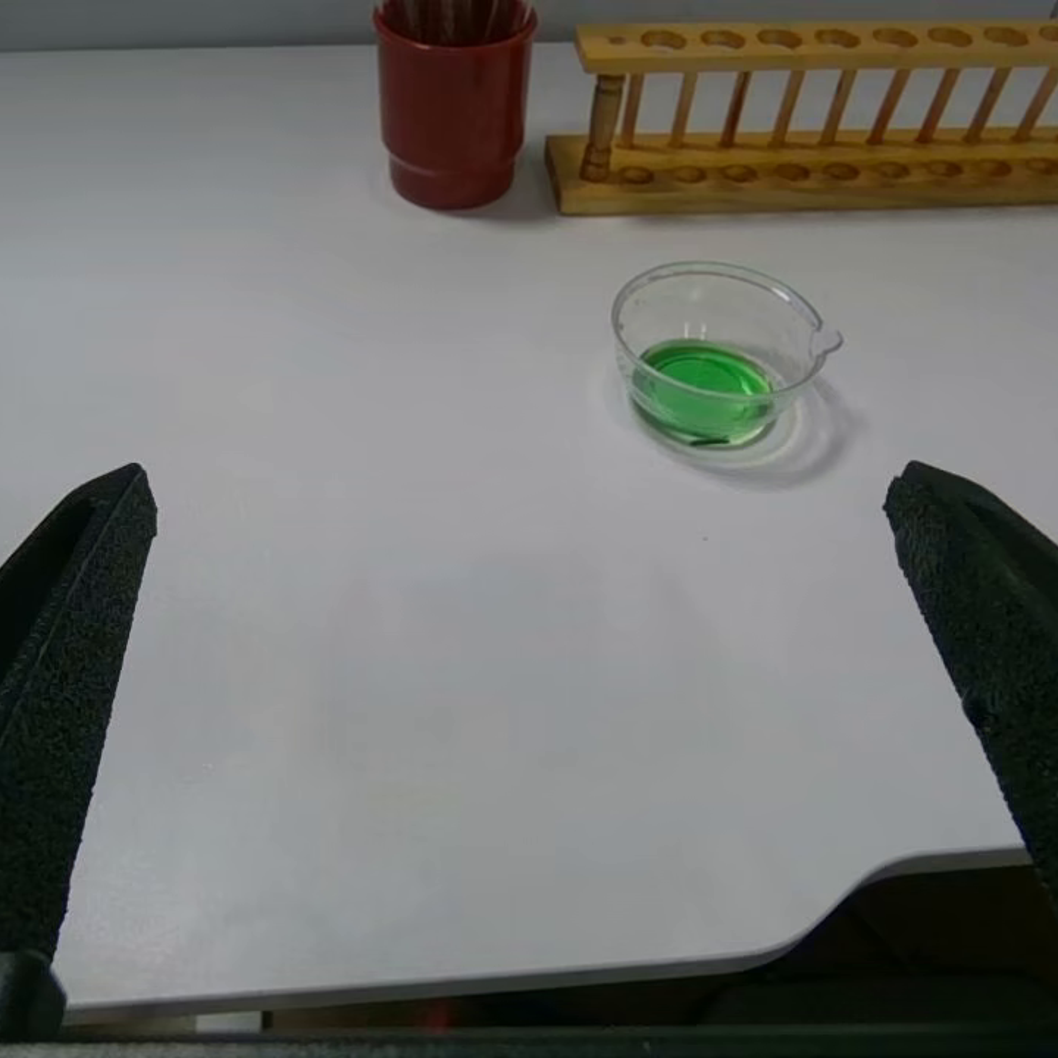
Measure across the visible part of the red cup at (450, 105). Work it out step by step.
Physical span ≈ 7.4 cm
Edge pixels: (379, 105), (525, 105)
Span in the image = 525 - 379 = 146 px
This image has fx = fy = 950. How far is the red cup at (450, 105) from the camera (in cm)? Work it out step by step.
Distance = focal length · physical span / span in the image = 950 · 7.4 / 146 = 48.2 cm
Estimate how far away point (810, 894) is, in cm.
27.9
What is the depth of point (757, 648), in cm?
33.4
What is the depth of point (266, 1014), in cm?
26.3
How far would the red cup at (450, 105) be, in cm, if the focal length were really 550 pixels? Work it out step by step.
Distance = focal length · physical span / span in the image = 550 · 7.4 / 146 = 27.9 cm
